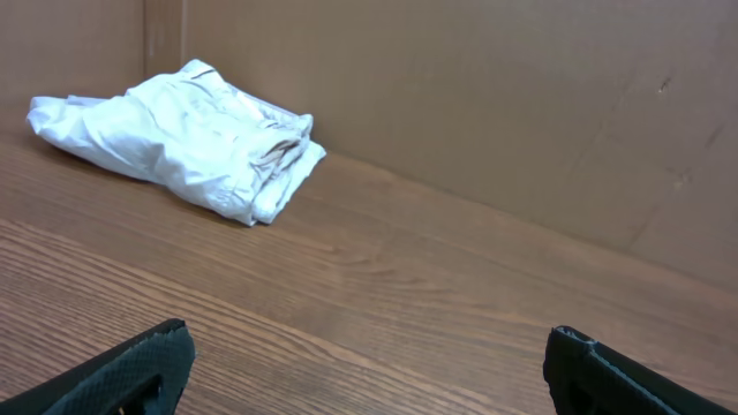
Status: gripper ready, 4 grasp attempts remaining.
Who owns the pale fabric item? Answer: The photo doesn't show who owns it, so I can't tell.
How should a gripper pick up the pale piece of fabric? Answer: Pinch a fold of it gently and lift slowly so it doesn't snag or drop.
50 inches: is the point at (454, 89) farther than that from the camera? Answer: Nope
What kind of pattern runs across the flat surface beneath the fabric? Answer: Wood grain
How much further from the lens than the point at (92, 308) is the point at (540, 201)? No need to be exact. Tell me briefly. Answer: Depth difference is 13 inches.
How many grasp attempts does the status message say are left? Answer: The status message says 4 grasp attempts are left.
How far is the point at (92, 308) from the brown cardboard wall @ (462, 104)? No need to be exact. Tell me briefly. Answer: ~20 inches
